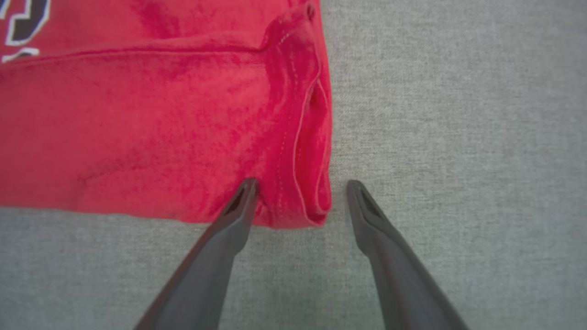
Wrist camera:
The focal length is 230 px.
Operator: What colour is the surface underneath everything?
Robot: The surface is grey.
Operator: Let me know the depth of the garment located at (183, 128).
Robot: 9.7 cm
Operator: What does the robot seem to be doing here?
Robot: Folding or handling cloth
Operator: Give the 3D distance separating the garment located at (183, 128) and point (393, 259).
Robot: 9.4 cm
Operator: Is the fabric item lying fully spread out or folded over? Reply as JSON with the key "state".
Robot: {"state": "folded over"}
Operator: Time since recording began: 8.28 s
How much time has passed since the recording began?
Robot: 8.28 s have passed since the recording began.
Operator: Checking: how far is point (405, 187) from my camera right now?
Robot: 10.1 cm
